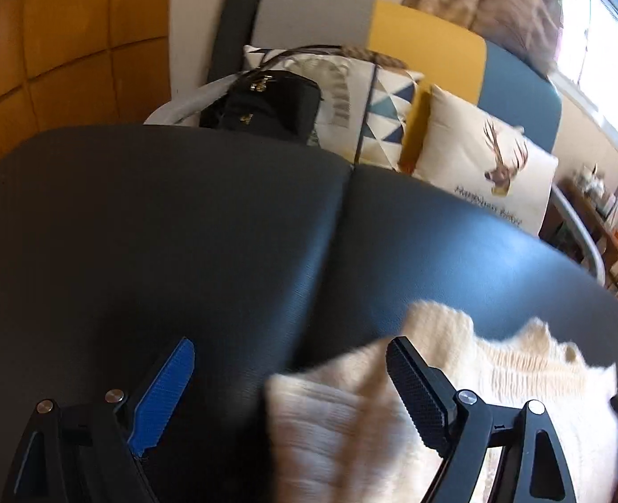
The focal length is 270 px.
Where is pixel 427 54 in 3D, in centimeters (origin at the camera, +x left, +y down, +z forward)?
(-38.1, -61.3, 62.5)

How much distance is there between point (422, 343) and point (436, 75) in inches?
33.55

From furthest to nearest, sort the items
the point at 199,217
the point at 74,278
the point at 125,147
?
the point at 125,147 → the point at 199,217 → the point at 74,278

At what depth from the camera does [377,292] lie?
214 mm

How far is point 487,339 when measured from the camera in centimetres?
19.5

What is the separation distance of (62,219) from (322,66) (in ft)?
2.338

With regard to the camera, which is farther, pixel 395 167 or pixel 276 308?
pixel 395 167

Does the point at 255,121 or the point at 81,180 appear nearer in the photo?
the point at 81,180

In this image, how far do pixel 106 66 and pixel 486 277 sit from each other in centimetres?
126.1

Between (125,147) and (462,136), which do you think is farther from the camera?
(462,136)

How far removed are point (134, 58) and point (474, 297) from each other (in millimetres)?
1348

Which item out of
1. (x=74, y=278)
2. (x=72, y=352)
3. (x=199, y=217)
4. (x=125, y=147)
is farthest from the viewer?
(x=125, y=147)

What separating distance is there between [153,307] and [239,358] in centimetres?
7.4

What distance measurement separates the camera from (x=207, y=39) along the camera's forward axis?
911mm

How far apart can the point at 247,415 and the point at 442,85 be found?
3.030ft

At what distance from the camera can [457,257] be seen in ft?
0.862

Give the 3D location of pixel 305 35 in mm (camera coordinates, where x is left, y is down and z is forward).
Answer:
(-5, -687, 670)

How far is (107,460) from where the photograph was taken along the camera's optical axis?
3.7 centimetres

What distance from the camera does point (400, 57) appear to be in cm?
64.7

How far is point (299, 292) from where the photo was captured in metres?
0.201

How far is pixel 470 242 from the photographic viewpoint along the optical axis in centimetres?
28.8

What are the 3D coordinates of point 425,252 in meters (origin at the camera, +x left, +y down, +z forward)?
(-0.117, 0.000, 0.258)

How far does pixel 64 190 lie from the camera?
0.801 feet
